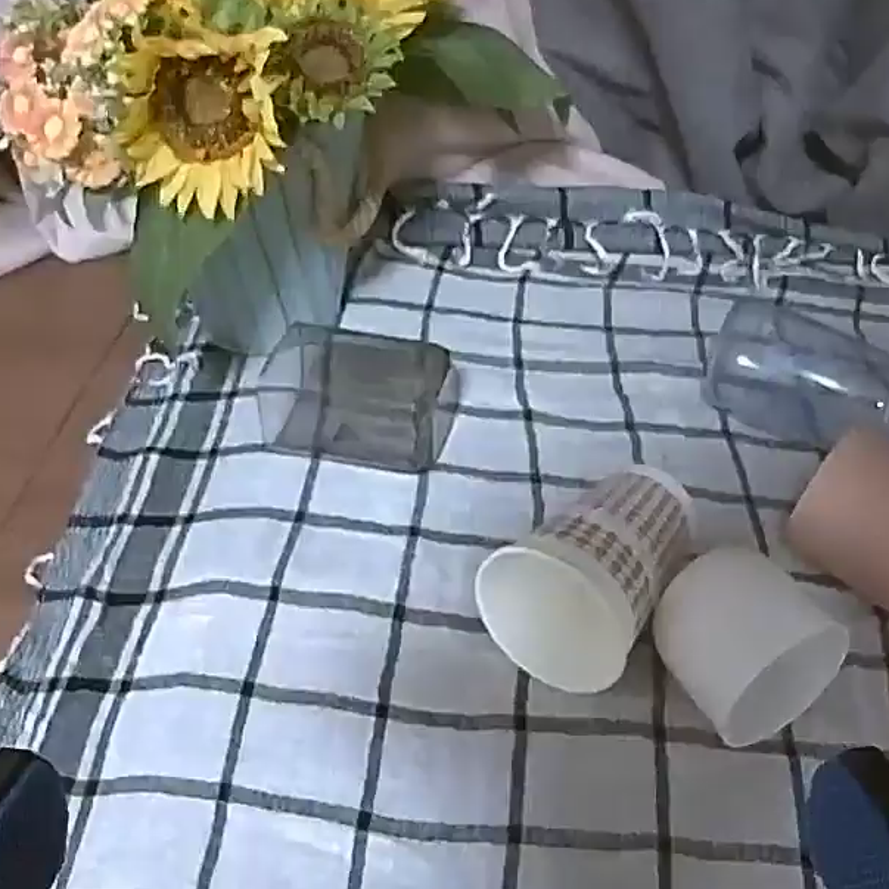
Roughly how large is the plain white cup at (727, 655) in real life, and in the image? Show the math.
Real size ≈ 6.4 cm
Opposite edges: (688, 695), (800, 583)
Size in the image = √((800 − 688)² + (695 − 583)²) = 158 px
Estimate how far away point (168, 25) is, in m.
0.374
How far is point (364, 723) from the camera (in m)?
0.377
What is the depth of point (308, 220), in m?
0.504
